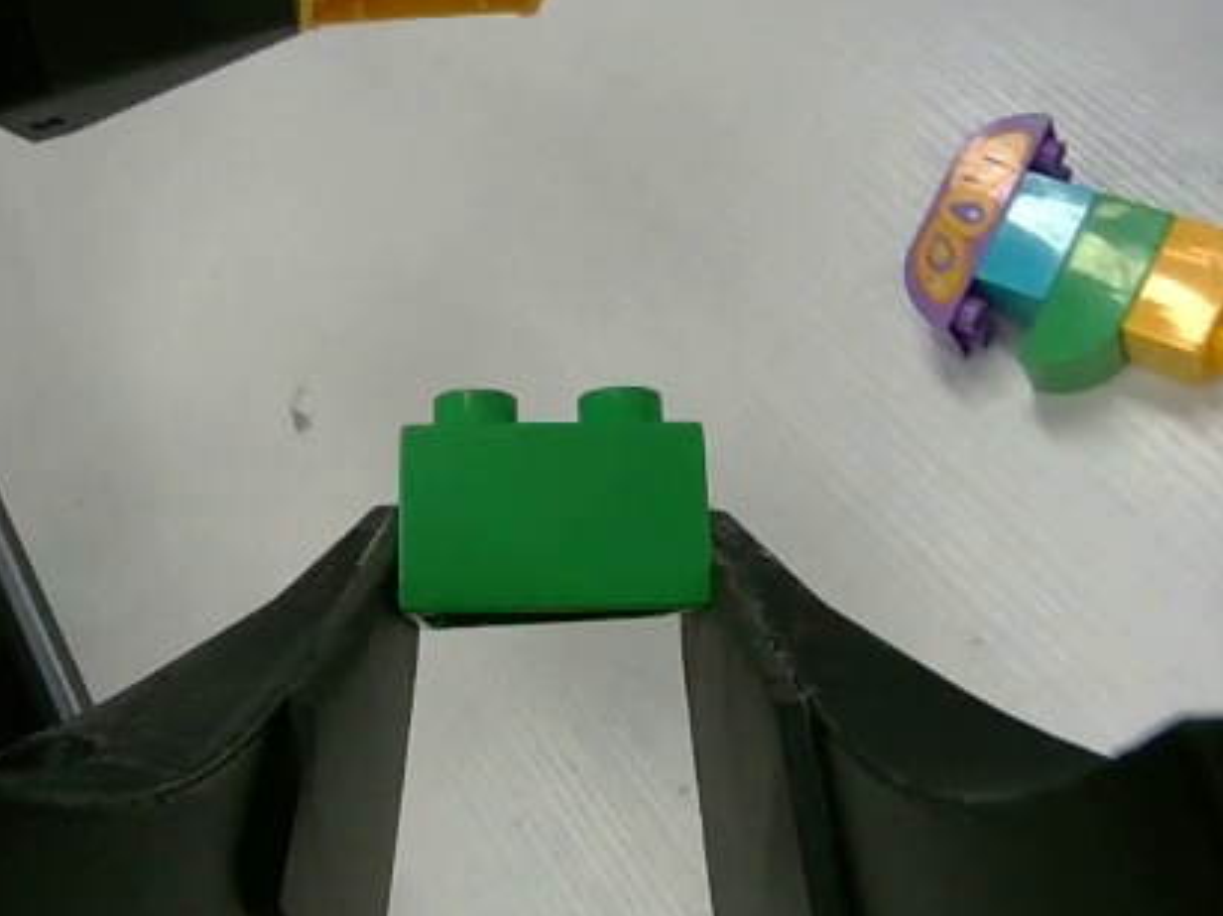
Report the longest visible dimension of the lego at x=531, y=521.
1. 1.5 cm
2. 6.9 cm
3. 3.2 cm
3.
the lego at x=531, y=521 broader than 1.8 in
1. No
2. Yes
1.
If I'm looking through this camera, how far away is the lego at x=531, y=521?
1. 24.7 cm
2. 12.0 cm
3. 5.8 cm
2.
